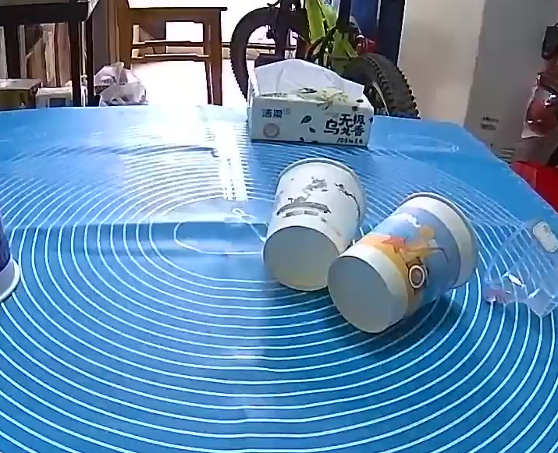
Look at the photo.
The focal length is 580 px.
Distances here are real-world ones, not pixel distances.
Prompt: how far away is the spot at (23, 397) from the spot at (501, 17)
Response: ~1525 mm

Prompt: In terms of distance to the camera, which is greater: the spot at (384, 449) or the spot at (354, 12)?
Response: the spot at (354, 12)

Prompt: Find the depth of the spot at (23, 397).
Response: ~271 mm

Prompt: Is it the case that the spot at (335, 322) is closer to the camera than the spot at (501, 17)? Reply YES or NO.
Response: YES

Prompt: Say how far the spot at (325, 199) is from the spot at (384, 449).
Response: ~172 mm

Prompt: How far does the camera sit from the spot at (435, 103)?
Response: ~1789 mm

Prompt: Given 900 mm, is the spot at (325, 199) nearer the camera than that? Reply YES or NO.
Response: YES

